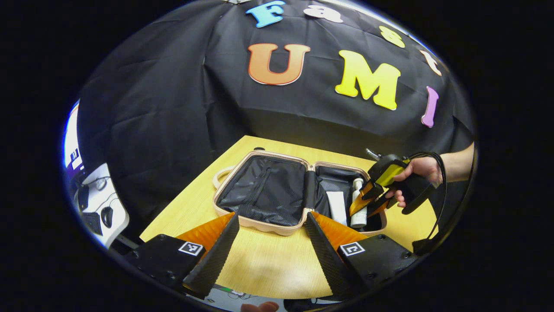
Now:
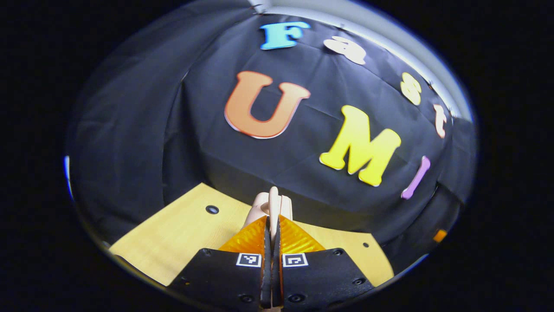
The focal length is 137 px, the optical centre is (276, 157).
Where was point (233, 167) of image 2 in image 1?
[270, 112]
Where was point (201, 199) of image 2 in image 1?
[247, 146]
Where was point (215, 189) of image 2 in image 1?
[257, 136]
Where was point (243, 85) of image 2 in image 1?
[256, 53]
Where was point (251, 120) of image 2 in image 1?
[272, 74]
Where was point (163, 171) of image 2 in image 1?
[209, 137]
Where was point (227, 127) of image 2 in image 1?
[255, 84]
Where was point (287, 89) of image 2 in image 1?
[291, 48]
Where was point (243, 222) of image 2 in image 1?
[289, 153]
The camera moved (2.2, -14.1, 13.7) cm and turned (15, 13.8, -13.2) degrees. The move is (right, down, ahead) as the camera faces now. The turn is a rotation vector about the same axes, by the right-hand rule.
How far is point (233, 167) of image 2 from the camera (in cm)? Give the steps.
Match in image 1: (270, 112)
Lens distortion: too large to triangulate
Depth: about 52.7 cm
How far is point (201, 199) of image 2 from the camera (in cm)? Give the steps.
Match in image 1: (247, 146)
Lens distortion: too large to triangulate
Depth: about 46.1 cm
